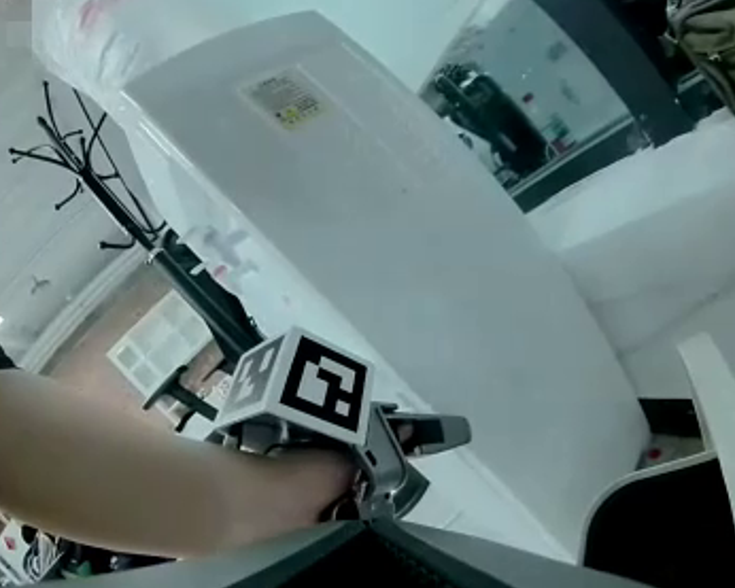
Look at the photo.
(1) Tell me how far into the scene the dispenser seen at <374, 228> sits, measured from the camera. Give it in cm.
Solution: 30.8
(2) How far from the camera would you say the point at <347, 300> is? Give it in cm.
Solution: 27.9
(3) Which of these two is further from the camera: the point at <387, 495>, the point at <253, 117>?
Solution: point at <253, 117>
